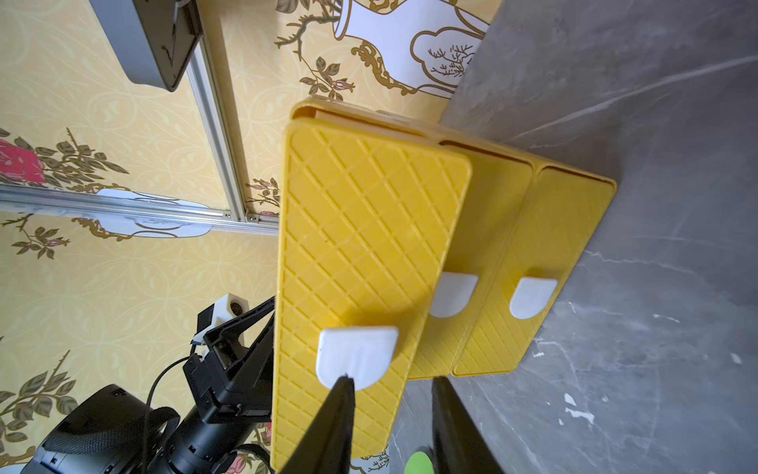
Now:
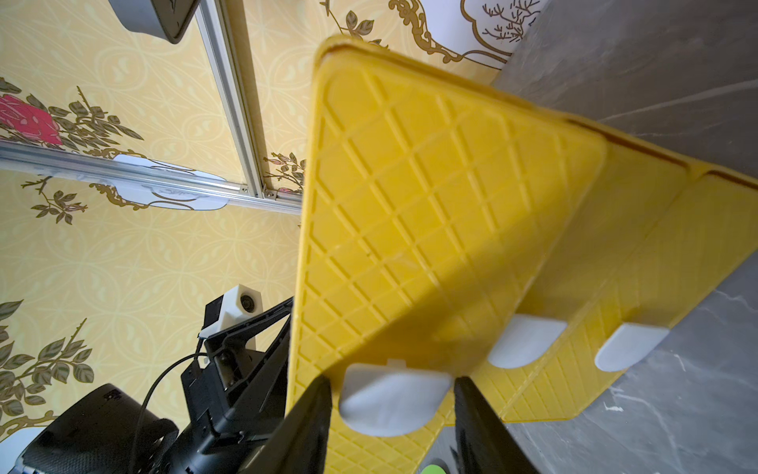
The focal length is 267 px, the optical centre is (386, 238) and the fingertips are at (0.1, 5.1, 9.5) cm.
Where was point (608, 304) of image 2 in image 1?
[511, 266]
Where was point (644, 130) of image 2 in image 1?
[540, 143]
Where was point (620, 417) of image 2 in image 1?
[542, 360]
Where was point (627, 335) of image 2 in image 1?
[527, 286]
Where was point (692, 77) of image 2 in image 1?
[563, 105]
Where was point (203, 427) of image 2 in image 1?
[207, 401]
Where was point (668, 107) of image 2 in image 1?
[552, 126]
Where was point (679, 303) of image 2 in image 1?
[562, 262]
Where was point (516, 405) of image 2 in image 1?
[463, 358]
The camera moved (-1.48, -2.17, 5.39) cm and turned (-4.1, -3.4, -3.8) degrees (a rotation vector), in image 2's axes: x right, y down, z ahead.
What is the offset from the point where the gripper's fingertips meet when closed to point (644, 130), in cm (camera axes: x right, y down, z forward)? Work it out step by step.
Same point in image 1: (540, 143)
Lens distortion: small
With the camera's turn undone = (540, 143) rotated by (4.1, 3.4, 3.8) degrees = (574, 129)
Parallax in x = 574 - 644 = -70 px
Pixels from centre = 574 - 386 = 188 px
Depth = (focal length × move right - pixels from centre × move ahead) / parallax = (267 × (-1.48) - 188 × 5.39) / (-70) = (-395.16 - 1013.32) / (-70) = -1408.48 / (-70) = 20.1 cm
Right of the camera ≈ 19.4 cm
Down from the camera ≈ -7.6 cm
From the fingertips = (right, down, depth) - fingertips = (19.4, -7.6, 20.1) - (0.1, 5.1, 9.5) = (19.3, -12.7, 10.6) cm
Between the fingers? no
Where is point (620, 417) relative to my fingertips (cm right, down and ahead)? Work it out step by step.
Same point in image 1: (542, 360)
Lens distortion: small
With the camera's turn undone = (542, 360) rotated by (4.1, 3.4, 3.8) degrees = (551, 352)
Parallax in x = 551 - 620 = -69 px
Pixels from centre = 551 - 386 = 165 px
Depth = (focal length × move right - pixels from centre × move ahead) / parallax = (267 × (-1.48) - 165 × 5.39) / (-69) = (-395.16 - 889.35) / (-69) = -1284.51 / (-69) = 18.6 cm
Right of the camera ≈ 16.3 cm
Down from the camera ≈ 11.7 cm
From the fingertips = (right, down, depth) - fingertips = (16.3, 11.7, 18.6) - (0.1, 5.1, 9.5) = (16.2, 6.6, 9.1) cm
Between the fingers? no
